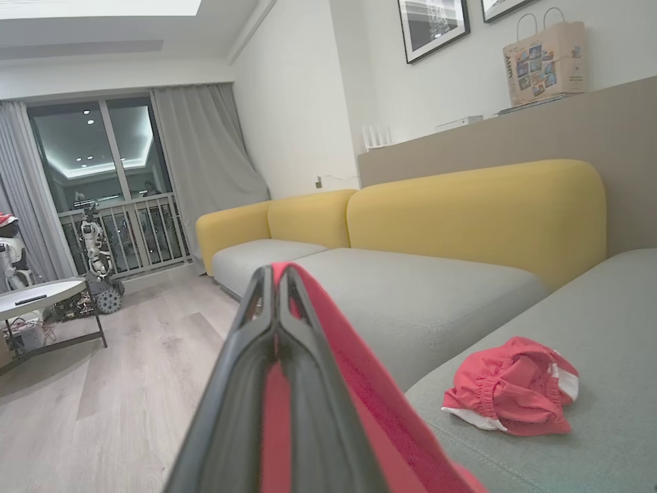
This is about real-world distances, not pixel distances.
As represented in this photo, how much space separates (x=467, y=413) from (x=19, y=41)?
4076 mm

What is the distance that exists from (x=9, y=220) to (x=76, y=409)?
1985 millimetres

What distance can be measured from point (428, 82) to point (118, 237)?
336.2 centimetres

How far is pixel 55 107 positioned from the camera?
310.0cm

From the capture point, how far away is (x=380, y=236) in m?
1.90

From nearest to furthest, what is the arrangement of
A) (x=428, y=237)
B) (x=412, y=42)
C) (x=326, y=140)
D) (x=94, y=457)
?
(x=94, y=457) < (x=428, y=237) < (x=412, y=42) < (x=326, y=140)

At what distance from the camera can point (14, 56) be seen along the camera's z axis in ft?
8.54

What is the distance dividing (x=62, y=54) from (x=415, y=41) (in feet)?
10.67

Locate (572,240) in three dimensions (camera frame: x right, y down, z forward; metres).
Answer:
(0.772, -0.020, 1.148)

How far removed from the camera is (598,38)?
4.676 ft

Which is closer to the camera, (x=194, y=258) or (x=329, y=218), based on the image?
(x=329, y=218)

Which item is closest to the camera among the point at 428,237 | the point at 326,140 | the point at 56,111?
the point at 428,237

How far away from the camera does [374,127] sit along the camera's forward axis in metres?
2.50

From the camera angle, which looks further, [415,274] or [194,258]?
[194,258]

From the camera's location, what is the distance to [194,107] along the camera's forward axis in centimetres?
354.4

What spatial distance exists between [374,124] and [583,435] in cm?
232.3

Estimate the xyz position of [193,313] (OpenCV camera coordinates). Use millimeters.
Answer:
(-1003, 497, 2389)

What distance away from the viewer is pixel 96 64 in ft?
9.86

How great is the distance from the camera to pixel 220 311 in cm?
233.1

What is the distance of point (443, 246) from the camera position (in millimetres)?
1535

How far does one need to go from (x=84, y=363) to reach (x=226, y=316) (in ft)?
2.85

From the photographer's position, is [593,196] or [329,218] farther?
[329,218]

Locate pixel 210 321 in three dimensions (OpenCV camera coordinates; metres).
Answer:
(-0.790, 0.502, 2.170)
